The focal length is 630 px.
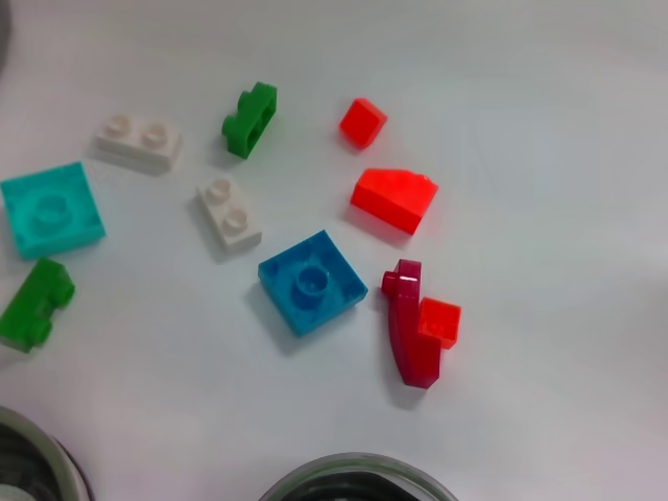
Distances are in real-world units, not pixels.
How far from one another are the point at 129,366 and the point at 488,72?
0.226 m

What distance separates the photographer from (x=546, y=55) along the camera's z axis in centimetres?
34.0

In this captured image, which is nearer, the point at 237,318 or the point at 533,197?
the point at 237,318

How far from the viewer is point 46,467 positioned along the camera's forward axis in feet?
0.633

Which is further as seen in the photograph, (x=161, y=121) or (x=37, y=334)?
(x=161, y=121)

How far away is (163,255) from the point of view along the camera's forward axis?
25.4 cm

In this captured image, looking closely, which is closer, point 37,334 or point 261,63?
point 37,334

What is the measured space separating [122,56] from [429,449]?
0.220 metres

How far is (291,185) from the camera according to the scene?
27.9 centimetres

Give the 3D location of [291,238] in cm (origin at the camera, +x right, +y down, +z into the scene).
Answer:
(-1.5, -0.7, 26.6)

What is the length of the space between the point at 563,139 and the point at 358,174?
0.350 ft

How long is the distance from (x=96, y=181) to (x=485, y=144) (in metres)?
0.177

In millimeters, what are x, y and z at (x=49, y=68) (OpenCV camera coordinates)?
(-125, -84, 288)

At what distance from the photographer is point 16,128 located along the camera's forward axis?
0.271 m

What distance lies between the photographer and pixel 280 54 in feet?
1.025

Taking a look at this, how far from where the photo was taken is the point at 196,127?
0.285 metres

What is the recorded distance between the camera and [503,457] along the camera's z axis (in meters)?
0.236

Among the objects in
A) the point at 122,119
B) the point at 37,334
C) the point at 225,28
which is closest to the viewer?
the point at 37,334

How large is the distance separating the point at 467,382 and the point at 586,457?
0.051 metres

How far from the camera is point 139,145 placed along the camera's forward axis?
26.6cm

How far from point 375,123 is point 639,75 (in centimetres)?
16.2

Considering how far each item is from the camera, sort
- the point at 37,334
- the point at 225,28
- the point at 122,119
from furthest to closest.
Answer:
the point at 225,28 → the point at 122,119 → the point at 37,334

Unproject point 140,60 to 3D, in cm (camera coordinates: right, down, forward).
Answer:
(-8.7, -9.1, 29.8)
